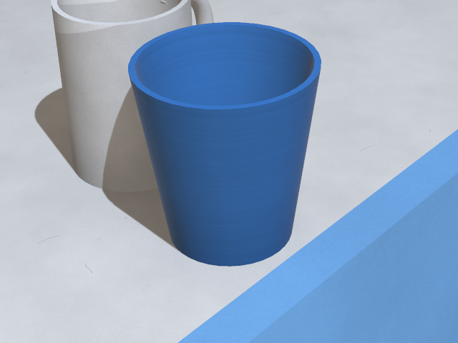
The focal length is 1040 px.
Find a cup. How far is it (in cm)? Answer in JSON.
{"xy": [227, 149], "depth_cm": 44.4}
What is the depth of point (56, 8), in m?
0.51
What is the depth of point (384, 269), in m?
0.23
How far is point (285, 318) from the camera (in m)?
0.20
